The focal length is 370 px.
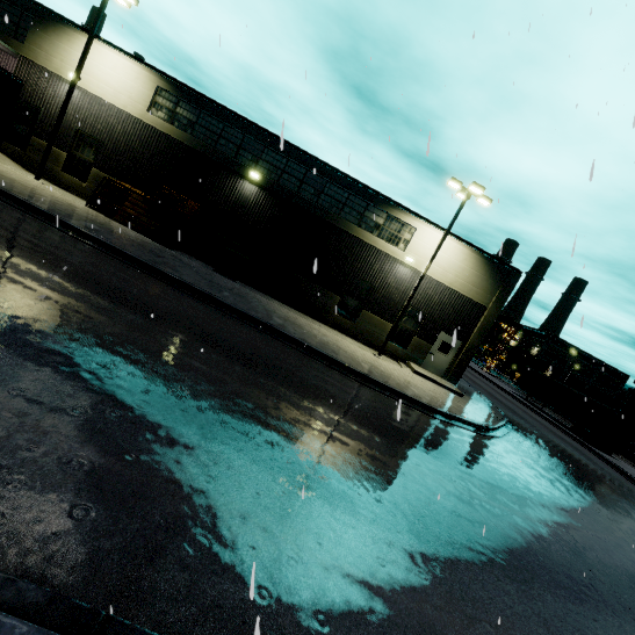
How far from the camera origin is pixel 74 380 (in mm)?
5437

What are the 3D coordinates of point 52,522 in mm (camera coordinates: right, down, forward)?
(-2325, 1818, 3317)

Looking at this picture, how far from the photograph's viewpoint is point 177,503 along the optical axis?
417cm

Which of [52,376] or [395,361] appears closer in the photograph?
[52,376]

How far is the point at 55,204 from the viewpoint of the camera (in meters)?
15.2

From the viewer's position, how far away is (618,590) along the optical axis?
7.64 m

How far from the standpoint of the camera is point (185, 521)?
13.1 ft

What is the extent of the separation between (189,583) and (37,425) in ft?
8.26

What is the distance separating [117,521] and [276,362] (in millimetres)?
7238

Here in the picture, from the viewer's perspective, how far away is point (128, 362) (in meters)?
6.65

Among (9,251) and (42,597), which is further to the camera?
(9,251)

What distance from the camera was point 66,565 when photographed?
3.03 m

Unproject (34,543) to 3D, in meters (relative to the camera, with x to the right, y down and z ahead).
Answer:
(-2.31, 1.86, 3.08)

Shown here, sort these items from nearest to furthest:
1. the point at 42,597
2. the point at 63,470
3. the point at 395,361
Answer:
the point at 42,597 < the point at 63,470 < the point at 395,361

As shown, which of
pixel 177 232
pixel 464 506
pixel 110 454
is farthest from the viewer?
pixel 177 232

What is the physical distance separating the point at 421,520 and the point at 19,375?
6563 millimetres

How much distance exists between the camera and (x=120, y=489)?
3.99 m

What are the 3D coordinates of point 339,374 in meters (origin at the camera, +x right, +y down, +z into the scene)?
(0.81, 2.04, 13.12)

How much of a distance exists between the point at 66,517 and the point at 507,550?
24.3ft

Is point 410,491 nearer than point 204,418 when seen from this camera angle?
No

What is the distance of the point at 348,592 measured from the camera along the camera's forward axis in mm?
4132

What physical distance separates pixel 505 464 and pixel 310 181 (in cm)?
1687

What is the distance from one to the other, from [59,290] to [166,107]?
16901mm
